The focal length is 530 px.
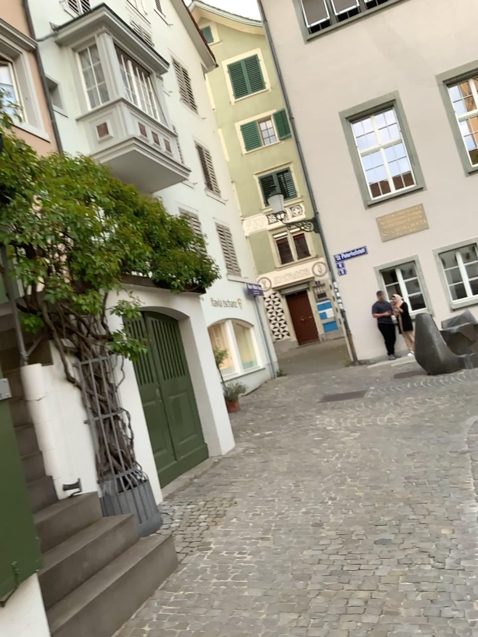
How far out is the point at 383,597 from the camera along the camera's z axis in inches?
111

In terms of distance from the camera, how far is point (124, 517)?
12.2ft

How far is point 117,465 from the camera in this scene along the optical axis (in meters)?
4.43

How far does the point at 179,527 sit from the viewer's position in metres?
4.31

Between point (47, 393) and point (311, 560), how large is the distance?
2225 mm

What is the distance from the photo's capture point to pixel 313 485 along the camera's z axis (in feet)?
16.0

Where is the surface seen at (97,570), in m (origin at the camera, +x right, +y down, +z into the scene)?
(-0.85, 1.50, 3.17)

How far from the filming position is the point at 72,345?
4328 mm

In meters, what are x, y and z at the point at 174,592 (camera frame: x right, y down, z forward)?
(-0.40, 1.68, 3.26)

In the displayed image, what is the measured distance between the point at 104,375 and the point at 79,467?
2.58 feet

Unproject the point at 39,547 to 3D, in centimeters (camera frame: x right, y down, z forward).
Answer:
(-112, 130, 301)

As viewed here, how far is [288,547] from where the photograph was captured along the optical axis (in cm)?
363

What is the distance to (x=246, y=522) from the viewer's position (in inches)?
166

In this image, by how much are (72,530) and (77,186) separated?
2.67m

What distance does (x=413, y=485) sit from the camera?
4.45 metres
